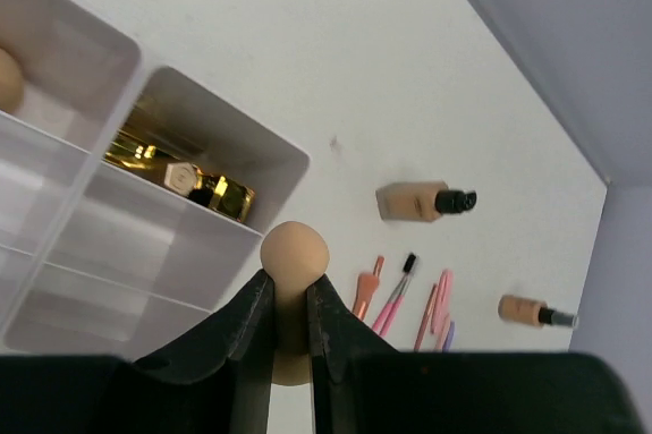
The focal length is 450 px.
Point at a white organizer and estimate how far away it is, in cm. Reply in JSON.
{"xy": [78, 256], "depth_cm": 28.7}
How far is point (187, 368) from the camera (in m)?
0.069
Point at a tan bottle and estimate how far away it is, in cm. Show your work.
Location: (421, 202)
Opposite edges: (425, 183), (427, 221)
Apparent size = sqrt((427 - 425)**2 + (221 - 183)**2) = 38 px
Actual size ~ 3.6 cm
Distance = focal length * actual size / apparent size = 450 * 3.6 / 38 = 42.6 cm
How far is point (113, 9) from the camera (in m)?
0.293
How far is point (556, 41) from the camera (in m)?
0.581
